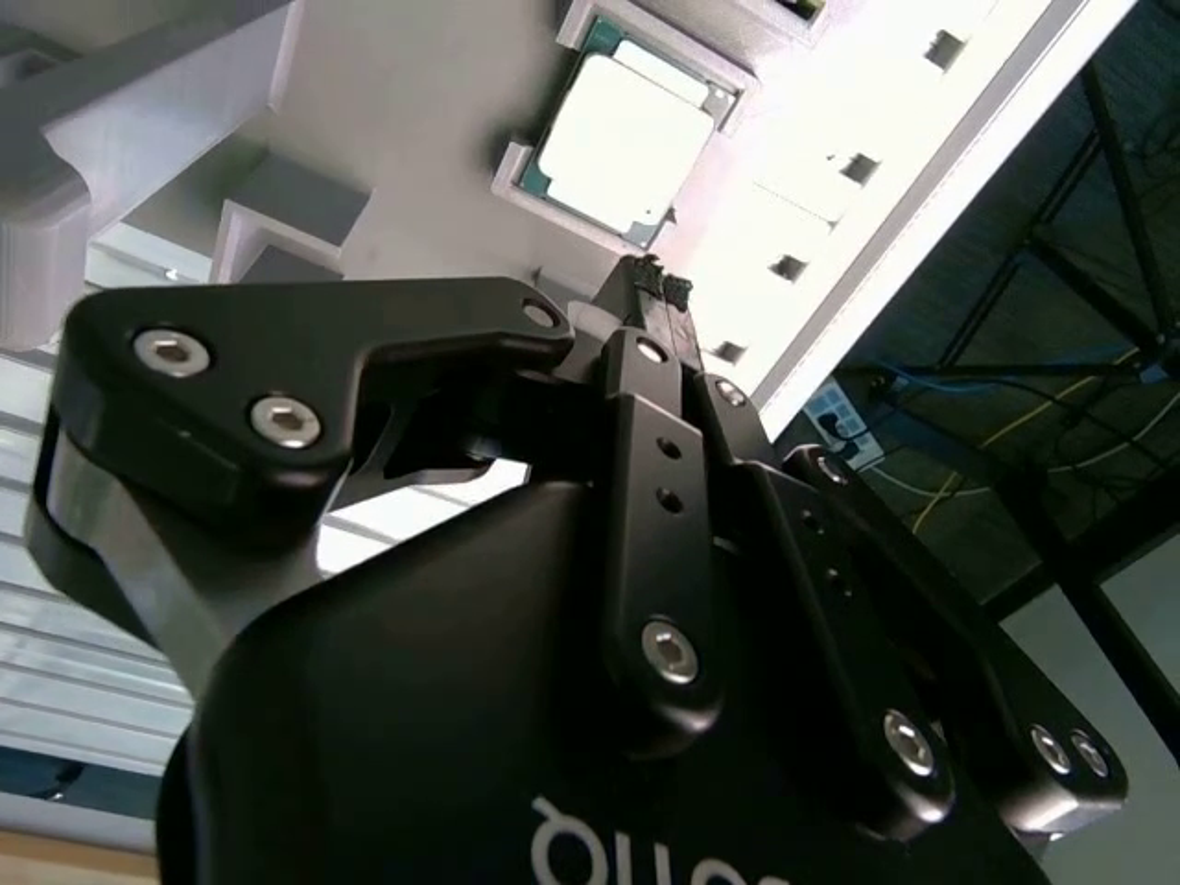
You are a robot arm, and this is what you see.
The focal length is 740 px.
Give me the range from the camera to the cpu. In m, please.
0.212 meters
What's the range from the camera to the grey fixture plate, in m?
0.219 meters
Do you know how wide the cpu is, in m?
0.043 meters
